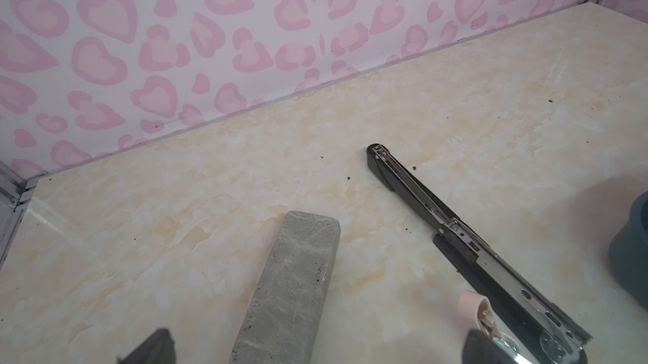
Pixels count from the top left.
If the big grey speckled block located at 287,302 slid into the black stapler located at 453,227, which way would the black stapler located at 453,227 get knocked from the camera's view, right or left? right
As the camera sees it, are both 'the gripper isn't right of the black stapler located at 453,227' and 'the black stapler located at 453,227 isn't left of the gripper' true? yes
